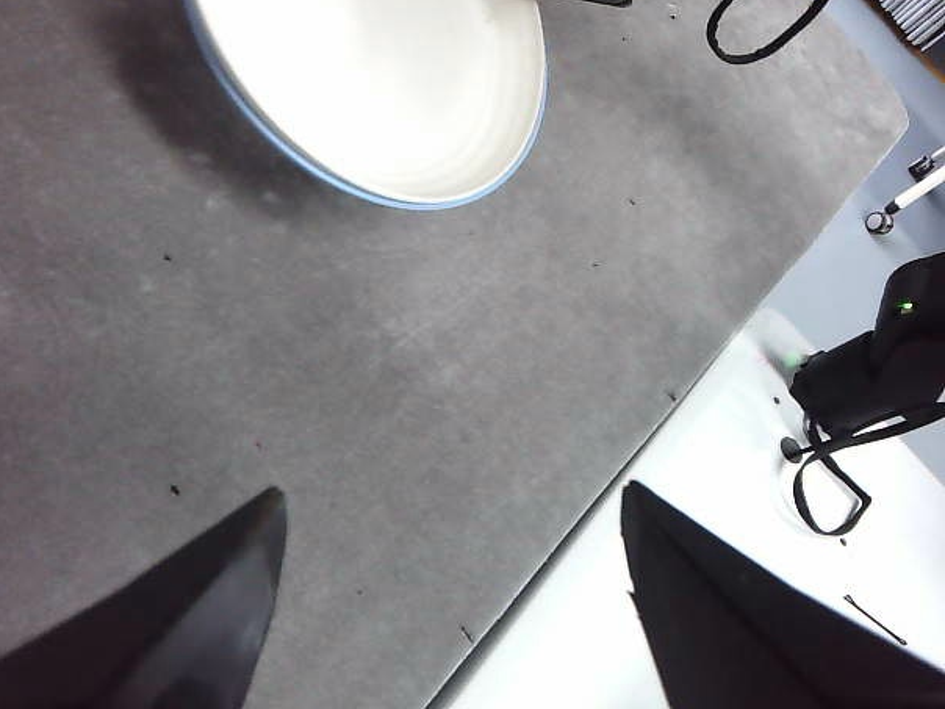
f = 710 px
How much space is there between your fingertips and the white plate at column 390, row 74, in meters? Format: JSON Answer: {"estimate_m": 0.328}
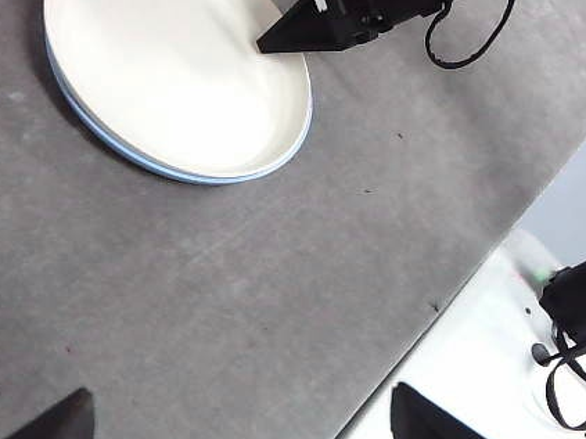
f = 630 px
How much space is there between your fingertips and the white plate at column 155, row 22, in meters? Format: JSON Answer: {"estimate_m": 0.428}
